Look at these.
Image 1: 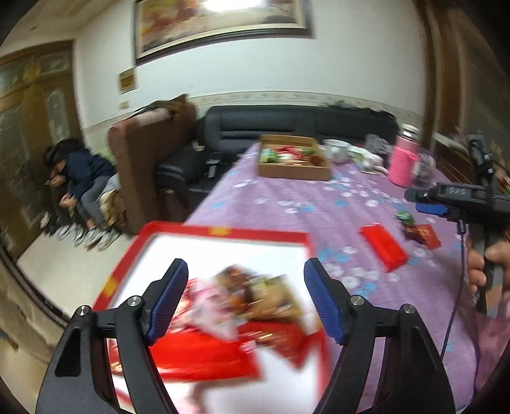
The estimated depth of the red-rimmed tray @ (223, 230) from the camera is 29.2 centimetres.
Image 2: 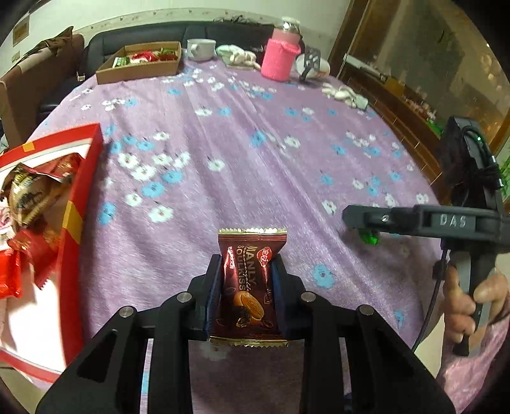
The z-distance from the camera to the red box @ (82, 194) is 13.0 centimetres.
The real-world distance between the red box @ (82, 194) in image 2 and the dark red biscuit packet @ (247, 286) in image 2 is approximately 15.9 centimetres.
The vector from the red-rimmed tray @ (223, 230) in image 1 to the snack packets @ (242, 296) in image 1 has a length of 13.1 centimetres.
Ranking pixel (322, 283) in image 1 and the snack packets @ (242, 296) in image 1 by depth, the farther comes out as the snack packets @ (242, 296) in image 1.
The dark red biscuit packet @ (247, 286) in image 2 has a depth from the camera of 10.2 centimetres.
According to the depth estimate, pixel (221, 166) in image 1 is 139.0 centimetres from the camera.
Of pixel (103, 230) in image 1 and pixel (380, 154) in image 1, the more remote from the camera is pixel (103, 230) in image 1.
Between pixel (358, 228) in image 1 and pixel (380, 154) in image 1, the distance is 40.9 centimetres.
